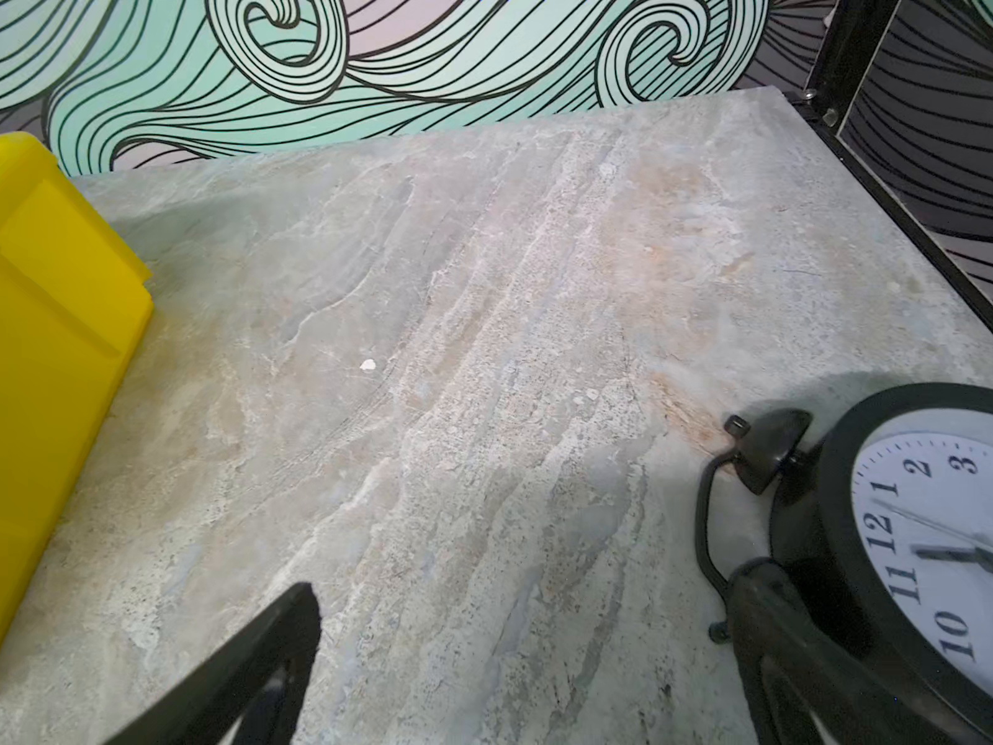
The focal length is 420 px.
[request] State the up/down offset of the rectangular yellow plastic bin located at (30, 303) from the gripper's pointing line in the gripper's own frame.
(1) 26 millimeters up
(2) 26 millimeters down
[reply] 1
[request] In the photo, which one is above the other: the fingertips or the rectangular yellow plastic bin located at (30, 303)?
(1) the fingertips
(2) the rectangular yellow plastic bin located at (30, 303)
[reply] 2
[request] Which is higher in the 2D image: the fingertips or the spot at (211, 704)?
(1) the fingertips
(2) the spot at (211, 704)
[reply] 1
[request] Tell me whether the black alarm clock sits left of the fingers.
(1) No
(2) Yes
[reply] 1
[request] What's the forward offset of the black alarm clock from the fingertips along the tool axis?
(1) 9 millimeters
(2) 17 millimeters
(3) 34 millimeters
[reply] 3
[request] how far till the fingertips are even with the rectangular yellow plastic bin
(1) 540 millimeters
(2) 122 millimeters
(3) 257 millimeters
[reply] 2
